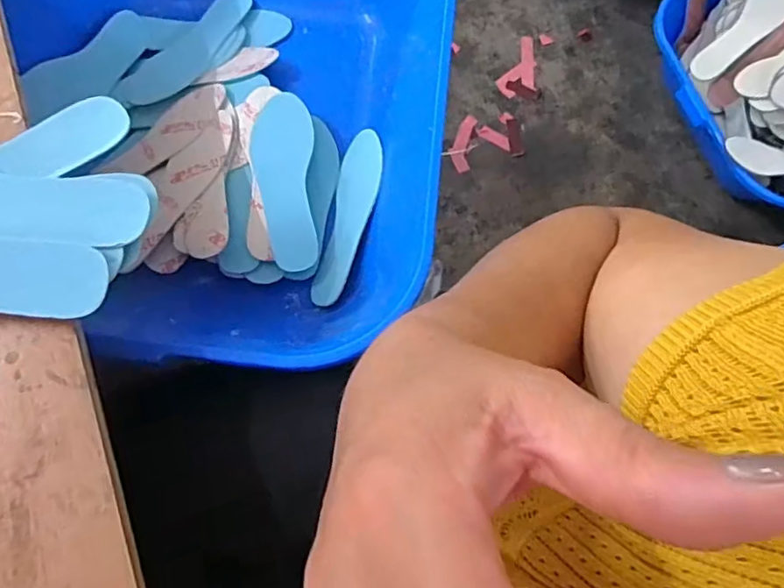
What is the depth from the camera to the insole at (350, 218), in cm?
68.4
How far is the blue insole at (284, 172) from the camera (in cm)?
68.5
